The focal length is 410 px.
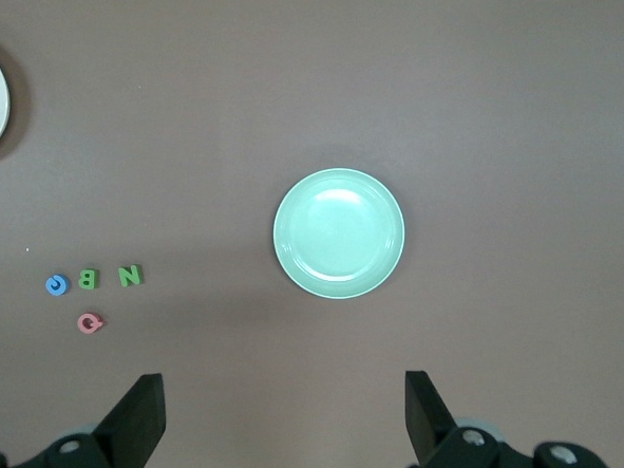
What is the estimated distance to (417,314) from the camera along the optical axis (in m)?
0.656

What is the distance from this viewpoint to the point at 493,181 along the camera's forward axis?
634 mm

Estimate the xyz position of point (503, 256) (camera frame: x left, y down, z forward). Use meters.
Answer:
(-0.303, 0.035, 0.646)

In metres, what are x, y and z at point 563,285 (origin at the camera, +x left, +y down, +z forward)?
(-0.404, 0.083, 0.652)

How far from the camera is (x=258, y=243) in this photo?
644 mm

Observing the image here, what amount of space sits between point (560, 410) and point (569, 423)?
2.8cm

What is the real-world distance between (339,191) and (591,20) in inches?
18.09

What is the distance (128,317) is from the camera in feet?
2.150

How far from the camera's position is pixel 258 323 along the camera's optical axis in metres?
0.658

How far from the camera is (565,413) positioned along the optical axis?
674 millimetres

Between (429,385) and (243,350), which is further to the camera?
(243,350)

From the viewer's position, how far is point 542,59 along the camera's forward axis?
615mm

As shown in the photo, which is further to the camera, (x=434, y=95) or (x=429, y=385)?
(x=434, y=95)

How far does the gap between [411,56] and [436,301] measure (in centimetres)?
38.2

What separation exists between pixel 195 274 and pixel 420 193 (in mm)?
376

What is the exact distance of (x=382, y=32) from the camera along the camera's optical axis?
0.611 metres

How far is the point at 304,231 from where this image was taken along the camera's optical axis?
0.639 meters

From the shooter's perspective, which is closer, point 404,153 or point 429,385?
point 429,385

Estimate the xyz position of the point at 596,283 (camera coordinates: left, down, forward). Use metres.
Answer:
(-0.457, 0.080, 0.651)

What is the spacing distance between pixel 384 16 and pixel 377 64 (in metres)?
0.072

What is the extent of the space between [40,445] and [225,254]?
0.452 m
